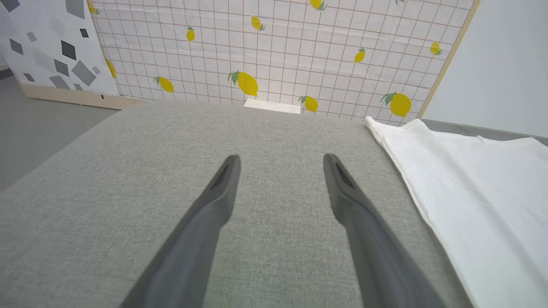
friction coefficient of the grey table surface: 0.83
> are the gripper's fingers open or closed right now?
open
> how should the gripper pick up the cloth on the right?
pinch a raised fold or edge and lift gently
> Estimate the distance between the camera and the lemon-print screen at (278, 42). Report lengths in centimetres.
71.9 centimeters
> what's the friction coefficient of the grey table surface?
the grey table surface has a friction coefficient of 0.83.
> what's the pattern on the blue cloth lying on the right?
the cloth is white and plain, not blue
